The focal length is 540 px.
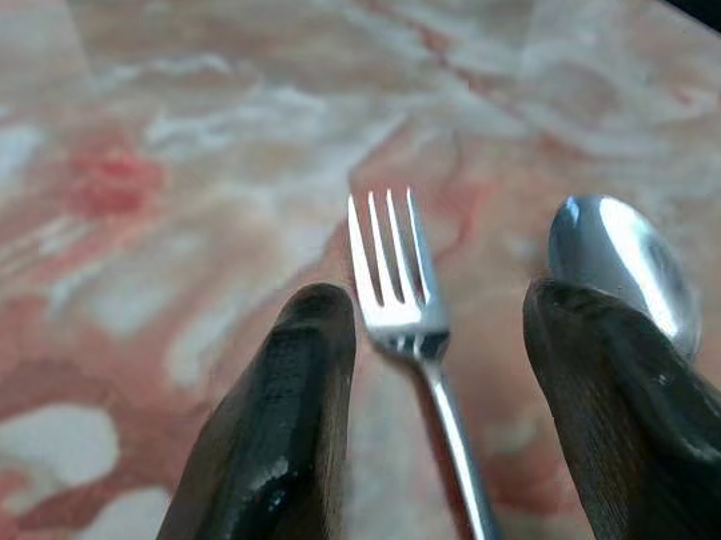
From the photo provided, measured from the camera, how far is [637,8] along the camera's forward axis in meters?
0.37

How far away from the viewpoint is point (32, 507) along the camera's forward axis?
0.373 feet

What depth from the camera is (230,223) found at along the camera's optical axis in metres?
0.18

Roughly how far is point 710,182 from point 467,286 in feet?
0.41

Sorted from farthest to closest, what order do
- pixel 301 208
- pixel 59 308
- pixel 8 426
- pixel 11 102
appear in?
1. pixel 11 102
2. pixel 301 208
3. pixel 59 308
4. pixel 8 426

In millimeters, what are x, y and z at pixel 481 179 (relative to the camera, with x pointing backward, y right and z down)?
(-203, 46, -35)

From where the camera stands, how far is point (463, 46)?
12.07 inches

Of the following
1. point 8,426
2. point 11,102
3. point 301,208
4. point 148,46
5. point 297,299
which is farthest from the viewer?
point 148,46

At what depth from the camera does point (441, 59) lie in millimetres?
290

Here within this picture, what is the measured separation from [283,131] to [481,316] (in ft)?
0.41

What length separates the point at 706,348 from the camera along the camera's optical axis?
145 mm

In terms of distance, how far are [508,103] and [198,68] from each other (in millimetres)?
155

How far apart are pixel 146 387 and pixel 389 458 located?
0.06 meters

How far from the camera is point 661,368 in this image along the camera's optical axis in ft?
0.21

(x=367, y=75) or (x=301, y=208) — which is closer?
(x=301, y=208)

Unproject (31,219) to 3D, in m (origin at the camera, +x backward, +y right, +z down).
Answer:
(-0.182, -0.110, -0.017)

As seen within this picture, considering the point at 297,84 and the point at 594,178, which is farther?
the point at 297,84

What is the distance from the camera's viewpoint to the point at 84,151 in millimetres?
213

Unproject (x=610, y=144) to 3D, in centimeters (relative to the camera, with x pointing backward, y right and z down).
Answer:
(-22.7, 10.8, -5.5)

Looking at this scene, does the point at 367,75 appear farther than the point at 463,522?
Yes

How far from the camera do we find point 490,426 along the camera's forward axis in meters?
0.13

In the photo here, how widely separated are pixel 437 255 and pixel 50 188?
13.9 centimetres

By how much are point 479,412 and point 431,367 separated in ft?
0.05
